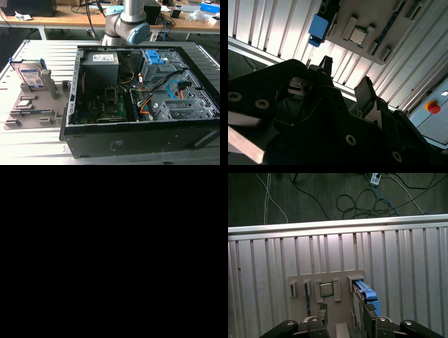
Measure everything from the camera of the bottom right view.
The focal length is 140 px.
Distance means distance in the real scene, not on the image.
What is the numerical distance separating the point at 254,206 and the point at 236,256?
103.5 centimetres

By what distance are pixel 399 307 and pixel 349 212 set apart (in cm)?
98.7

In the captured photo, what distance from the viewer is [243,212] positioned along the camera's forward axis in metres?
1.183

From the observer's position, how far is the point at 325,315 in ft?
0.431

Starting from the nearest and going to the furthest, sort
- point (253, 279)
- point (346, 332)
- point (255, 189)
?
point (346, 332)
point (253, 279)
point (255, 189)

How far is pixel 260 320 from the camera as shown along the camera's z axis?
1.211ft

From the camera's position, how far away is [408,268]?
384 millimetres

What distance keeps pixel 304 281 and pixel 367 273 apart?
0.554 feet

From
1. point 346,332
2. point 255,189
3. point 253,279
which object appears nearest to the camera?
point 346,332

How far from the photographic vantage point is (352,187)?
1.206 m

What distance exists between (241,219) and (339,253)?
47.64 inches

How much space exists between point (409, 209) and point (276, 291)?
130.6cm

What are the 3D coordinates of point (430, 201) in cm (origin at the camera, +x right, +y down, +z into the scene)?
(85.4, -51.3, 124.1)

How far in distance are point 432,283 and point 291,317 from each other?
1.334ft

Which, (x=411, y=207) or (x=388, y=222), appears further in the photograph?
(x=411, y=207)

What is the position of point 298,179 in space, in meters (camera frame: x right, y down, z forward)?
(-0.342, -0.680, 1.187)

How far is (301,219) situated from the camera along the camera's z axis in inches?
47.00

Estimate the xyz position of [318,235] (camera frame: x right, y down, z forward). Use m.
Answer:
(-0.052, -0.060, 0.375)

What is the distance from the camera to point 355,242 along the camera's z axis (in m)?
0.383

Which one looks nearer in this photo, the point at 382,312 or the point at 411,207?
the point at 382,312

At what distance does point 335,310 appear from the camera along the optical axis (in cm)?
36.9

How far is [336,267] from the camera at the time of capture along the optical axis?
1.232ft
